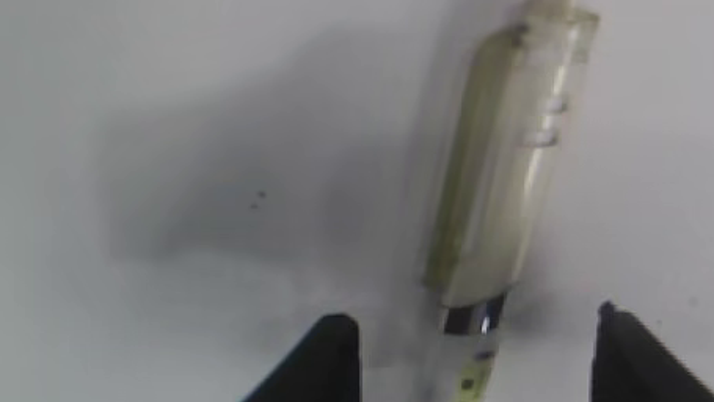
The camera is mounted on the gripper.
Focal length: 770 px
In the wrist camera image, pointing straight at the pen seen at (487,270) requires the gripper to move up.
